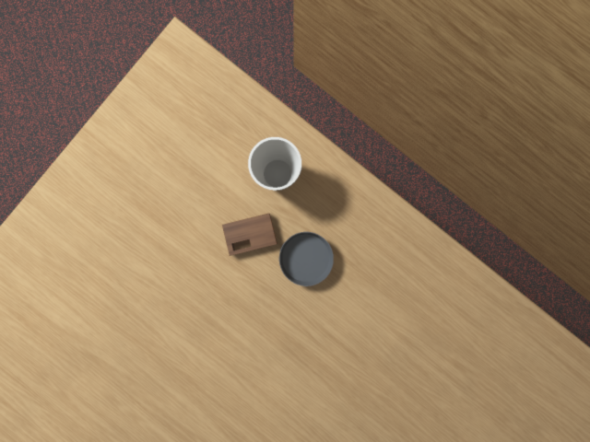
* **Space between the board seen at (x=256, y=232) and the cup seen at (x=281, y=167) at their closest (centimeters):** 3.6
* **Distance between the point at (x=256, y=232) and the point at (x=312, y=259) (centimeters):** 9.5
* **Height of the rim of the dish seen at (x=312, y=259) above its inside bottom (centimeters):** 2.0
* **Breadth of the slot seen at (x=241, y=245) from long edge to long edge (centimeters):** 1.2
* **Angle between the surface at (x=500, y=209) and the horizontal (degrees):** 90
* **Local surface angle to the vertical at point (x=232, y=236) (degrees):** 90
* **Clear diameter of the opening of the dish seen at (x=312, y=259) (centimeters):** 8.0
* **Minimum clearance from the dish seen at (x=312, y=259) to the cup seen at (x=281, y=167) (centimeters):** 6.9
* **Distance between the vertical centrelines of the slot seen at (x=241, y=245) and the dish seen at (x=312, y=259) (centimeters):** 10.0
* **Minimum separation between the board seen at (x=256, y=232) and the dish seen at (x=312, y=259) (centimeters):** 0.8
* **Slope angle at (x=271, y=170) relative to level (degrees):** 1
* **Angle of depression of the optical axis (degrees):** 88
